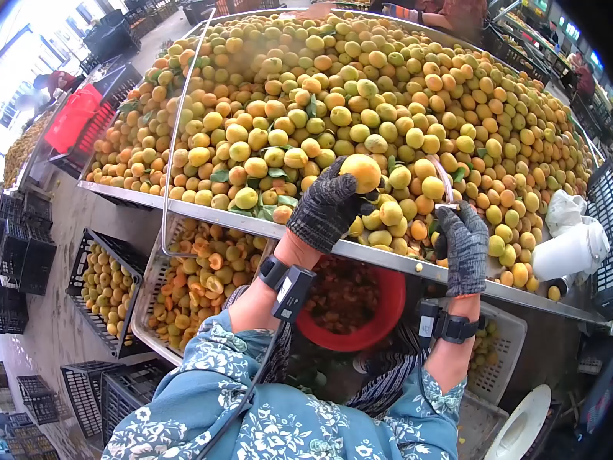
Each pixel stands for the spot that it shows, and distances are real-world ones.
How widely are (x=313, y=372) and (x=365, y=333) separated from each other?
0.271 m

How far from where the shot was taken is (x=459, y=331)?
0.781 ft

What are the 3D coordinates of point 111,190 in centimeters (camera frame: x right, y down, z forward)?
(-53.1, -12.2, 47.9)

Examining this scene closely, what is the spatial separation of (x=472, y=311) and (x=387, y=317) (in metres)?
0.333

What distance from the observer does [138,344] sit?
65.1 cm

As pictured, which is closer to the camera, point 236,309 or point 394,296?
point 236,309

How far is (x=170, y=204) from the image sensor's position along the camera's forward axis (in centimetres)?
44.6

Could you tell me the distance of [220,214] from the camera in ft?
1.395

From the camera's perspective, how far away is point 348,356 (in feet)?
2.375

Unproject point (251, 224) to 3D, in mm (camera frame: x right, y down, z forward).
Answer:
(-98, -10, 414)

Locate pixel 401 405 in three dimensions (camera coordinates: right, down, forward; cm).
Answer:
(15.5, 26.5, 26.9)

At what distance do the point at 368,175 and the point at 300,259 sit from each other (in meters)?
0.138

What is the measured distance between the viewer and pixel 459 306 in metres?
0.246

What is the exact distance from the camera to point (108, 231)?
0.936 meters

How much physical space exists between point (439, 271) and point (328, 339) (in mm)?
348

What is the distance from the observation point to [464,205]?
27.4cm

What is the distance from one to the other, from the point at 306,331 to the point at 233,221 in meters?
0.333

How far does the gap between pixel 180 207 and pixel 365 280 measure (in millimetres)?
535

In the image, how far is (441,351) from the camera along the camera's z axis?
0.259 metres
